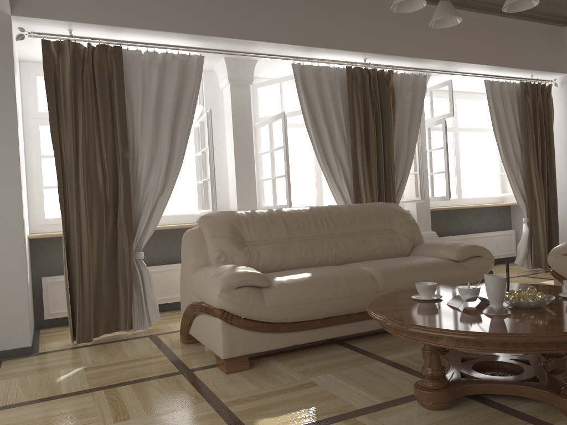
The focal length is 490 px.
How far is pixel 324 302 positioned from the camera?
291cm

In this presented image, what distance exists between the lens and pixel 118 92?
12.2 feet

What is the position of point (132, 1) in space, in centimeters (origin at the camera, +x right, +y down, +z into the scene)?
(-113, -158, 366)

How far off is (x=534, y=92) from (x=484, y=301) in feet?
14.3

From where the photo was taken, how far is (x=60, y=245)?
4230mm

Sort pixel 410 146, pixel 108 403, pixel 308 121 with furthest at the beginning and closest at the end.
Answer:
pixel 410 146, pixel 308 121, pixel 108 403

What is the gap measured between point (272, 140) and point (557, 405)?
11.5ft

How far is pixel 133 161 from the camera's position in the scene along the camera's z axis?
3.86 metres

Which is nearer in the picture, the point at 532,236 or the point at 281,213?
the point at 281,213

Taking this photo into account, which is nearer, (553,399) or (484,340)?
(484,340)

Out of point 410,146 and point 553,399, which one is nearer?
point 553,399

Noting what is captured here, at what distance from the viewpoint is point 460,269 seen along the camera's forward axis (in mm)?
3409

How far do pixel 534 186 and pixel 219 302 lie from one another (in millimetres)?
4475

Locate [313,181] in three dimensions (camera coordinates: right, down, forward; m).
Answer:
(0.34, -0.35, 5.49)

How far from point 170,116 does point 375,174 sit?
2024 mm

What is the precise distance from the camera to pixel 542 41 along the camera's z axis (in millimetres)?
5658

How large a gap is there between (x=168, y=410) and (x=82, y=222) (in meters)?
1.83

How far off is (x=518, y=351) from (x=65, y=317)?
12.1 feet

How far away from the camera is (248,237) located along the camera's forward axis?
11.2 feet

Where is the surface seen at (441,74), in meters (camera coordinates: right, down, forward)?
(1.78, -1.55, 5.54)

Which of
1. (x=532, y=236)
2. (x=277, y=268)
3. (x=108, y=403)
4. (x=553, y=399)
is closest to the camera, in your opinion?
(x=553, y=399)

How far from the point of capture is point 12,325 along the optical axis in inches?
129

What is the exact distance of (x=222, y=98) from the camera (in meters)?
4.90
